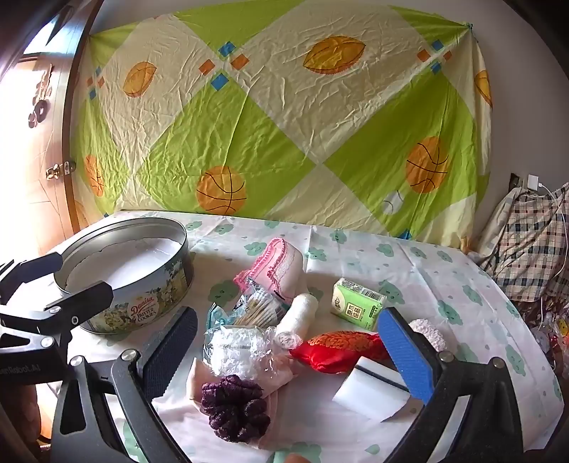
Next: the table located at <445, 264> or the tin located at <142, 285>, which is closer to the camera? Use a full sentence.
Between the table located at <445, 264> and the tin located at <142, 285>, the lens is nearest to the tin.
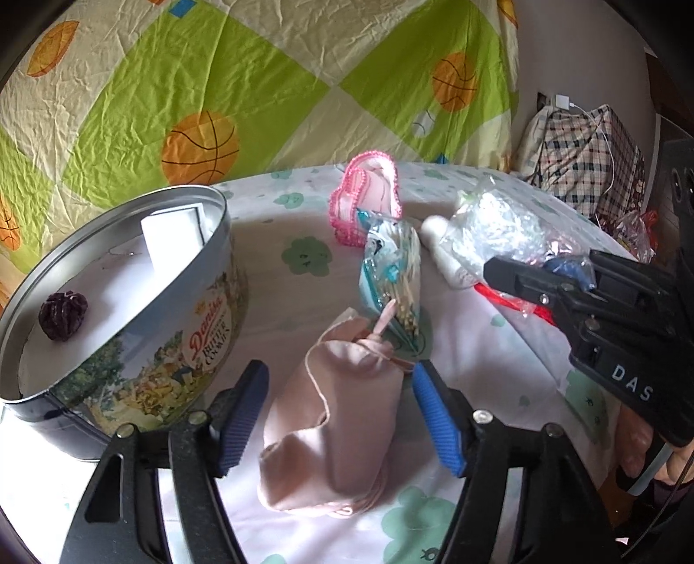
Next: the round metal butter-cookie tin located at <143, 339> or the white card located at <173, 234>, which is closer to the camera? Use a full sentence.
Between the round metal butter-cookie tin located at <143, 339> and the white card located at <173, 234>, the lens is nearest to the round metal butter-cookie tin.
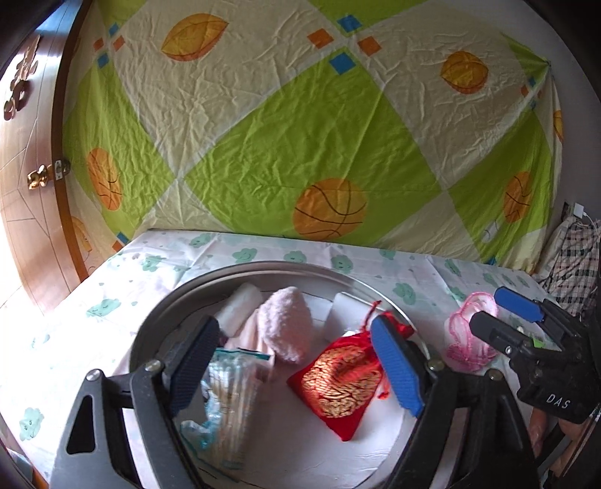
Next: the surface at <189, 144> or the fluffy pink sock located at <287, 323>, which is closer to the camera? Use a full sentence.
Between the surface at <189, 144> and the fluffy pink sock located at <287, 323>, the lens is nearest to the fluffy pink sock located at <287, 323>.
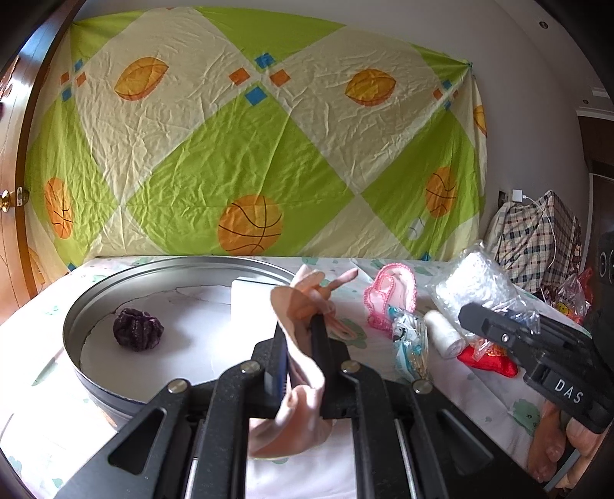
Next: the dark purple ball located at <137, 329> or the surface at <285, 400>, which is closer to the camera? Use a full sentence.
Between the dark purple ball located at <137, 329> and the surface at <285, 400>, the lens is nearest to the surface at <285, 400>.
